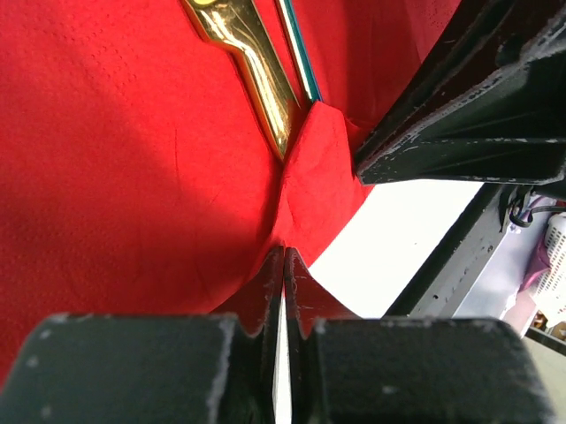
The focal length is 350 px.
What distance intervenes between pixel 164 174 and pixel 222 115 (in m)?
0.027

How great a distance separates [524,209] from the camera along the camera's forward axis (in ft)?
1.400

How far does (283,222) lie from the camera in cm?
14.9

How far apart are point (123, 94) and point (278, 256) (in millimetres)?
75

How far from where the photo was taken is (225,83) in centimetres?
11.0

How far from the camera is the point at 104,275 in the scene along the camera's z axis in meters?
0.104

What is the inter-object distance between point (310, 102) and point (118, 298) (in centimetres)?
10.0

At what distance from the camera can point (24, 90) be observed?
0.076 meters

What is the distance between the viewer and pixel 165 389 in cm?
3.1

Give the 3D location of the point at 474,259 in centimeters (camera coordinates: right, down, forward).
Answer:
(22.2, 5.2, 40.4)

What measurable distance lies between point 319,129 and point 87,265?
0.097 m

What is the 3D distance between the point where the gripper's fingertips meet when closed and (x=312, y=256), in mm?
27

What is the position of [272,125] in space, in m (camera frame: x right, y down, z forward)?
(-0.005, -0.033, 0.127)

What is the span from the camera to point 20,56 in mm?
74

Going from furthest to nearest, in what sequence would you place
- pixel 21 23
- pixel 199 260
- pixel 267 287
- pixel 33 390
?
pixel 199 260 → pixel 267 287 → pixel 21 23 → pixel 33 390

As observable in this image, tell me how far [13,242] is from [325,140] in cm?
11.2

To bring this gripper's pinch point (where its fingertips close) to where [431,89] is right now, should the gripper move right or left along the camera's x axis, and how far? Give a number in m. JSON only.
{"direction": "right", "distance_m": 0.062}

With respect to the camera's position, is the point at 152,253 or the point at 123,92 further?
the point at 152,253

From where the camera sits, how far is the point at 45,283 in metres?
0.093

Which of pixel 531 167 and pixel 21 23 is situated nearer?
pixel 21 23

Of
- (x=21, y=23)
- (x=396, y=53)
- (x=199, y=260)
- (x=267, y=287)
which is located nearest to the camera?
(x=21, y=23)

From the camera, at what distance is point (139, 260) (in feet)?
0.363

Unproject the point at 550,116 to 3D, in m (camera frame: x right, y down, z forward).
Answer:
(0.100, -0.037, 0.129)

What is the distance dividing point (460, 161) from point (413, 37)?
0.069 meters

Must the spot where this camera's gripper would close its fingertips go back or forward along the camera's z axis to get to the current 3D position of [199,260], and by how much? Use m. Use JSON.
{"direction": "back", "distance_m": 0.021}

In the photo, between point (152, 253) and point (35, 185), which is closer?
point (35, 185)

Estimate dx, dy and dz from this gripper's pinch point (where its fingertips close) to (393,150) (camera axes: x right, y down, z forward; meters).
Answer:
(0.049, -0.046, 0.002)
